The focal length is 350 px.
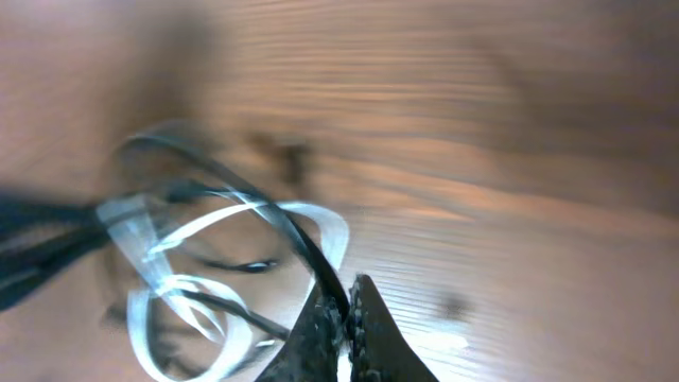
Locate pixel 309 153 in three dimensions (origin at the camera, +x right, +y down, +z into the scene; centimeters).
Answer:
(-2.0, -2.7, 25.8)

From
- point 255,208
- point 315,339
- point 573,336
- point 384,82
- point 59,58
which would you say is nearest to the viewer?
point 315,339

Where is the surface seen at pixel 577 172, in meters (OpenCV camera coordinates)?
(0.141, -0.010, 0.200)

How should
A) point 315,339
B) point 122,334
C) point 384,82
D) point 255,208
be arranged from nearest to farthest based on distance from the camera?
point 315,339
point 384,82
point 255,208
point 122,334

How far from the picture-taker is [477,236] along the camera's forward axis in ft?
0.701

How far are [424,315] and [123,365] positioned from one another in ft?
0.857

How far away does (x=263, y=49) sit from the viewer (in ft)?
0.926

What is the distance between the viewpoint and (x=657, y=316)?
0.181 meters

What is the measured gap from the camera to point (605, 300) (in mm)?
189

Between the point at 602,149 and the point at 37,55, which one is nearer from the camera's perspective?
the point at 602,149

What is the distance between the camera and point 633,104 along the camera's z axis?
0.637ft

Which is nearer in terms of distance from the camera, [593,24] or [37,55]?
[593,24]

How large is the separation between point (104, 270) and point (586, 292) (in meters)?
0.374

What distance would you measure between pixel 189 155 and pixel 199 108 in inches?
1.63

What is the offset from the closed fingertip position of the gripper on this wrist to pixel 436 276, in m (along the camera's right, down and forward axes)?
(0.064, 0.020, 0.124)

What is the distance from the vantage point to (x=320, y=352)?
63mm

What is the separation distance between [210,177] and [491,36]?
0.765ft

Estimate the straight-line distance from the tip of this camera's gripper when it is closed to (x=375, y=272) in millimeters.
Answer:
141

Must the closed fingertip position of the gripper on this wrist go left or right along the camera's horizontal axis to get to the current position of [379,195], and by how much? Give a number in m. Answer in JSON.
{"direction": "right", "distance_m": 0.030}

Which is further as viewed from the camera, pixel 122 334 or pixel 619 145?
pixel 122 334

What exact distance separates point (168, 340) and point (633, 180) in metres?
0.343

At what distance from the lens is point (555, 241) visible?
0.199 metres

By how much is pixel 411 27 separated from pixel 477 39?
4.7 cm

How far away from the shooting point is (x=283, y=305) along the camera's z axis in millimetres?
251

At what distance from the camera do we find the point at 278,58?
0.276 meters

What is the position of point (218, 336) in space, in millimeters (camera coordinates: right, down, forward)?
(-92, 114, 266)

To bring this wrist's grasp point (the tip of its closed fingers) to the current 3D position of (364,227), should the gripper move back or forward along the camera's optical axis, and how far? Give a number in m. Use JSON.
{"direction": "forward", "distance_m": 0.143}
